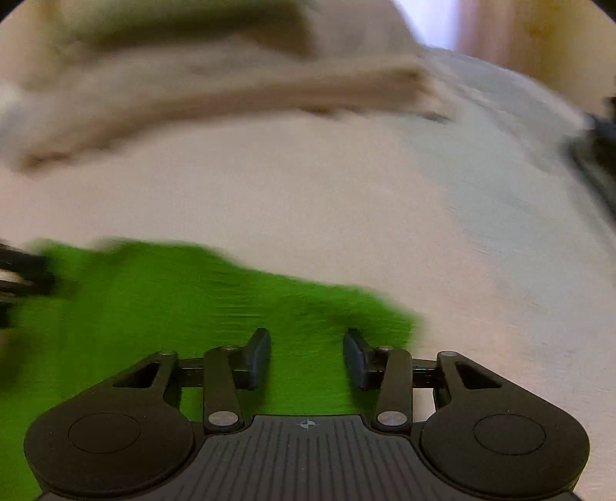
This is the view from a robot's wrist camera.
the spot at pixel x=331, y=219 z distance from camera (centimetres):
16.2
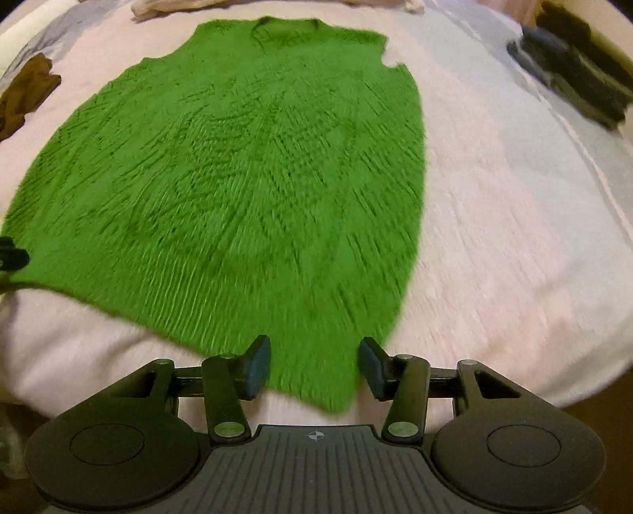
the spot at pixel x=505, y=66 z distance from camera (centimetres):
34.1
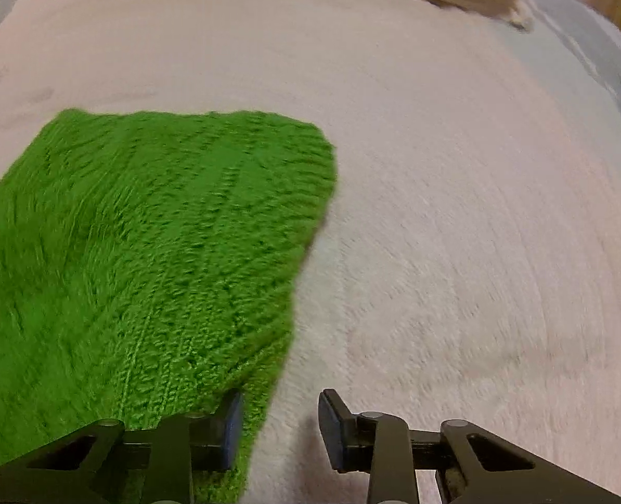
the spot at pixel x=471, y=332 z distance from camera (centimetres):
17.9
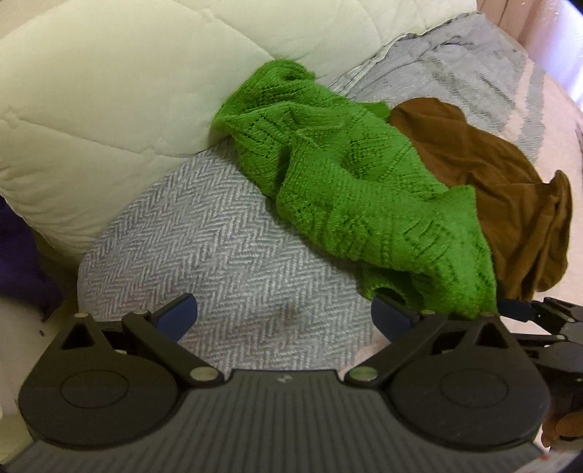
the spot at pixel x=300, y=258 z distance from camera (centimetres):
24.3
